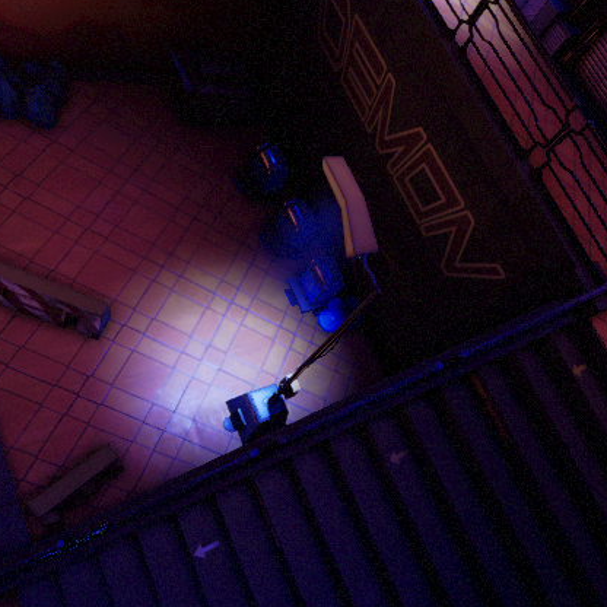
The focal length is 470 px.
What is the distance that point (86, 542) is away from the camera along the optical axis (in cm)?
756

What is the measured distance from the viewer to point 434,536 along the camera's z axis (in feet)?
23.3

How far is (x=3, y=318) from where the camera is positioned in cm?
988

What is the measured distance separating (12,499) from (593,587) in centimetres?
977

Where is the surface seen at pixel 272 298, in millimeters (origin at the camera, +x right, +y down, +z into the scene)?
(-739, -62, 12358)

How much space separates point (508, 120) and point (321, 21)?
18.4 ft

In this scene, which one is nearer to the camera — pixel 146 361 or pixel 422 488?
pixel 422 488

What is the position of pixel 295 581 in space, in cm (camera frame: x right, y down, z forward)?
(-11, 450, 715)

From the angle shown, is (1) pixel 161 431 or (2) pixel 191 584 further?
(1) pixel 161 431

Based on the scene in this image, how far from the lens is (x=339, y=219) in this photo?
13.4 meters

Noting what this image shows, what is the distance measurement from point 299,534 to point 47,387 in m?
5.70

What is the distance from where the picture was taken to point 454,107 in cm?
938

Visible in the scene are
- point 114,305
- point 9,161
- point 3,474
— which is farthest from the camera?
point 9,161

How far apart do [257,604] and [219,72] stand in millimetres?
12728

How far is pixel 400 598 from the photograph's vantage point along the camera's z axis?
681 cm

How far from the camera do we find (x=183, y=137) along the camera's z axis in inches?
545

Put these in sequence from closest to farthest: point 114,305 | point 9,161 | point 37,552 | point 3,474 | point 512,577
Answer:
point 37,552, point 512,577, point 3,474, point 114,305, point 9,161

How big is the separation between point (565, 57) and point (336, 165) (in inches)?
366

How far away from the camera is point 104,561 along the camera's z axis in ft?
25.2

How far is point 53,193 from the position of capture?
11608 millimetres

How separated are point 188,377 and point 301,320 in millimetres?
3283

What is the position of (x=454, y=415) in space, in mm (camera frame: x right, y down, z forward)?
(2588, 1914, 7540)

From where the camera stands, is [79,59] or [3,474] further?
[79,59]
